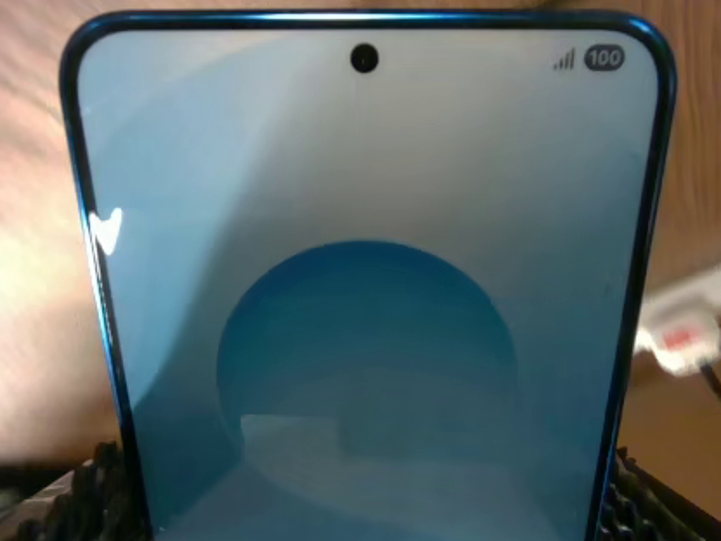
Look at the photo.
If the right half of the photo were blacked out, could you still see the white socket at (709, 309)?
no
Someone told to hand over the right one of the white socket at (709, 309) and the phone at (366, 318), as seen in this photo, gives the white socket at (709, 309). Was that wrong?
no
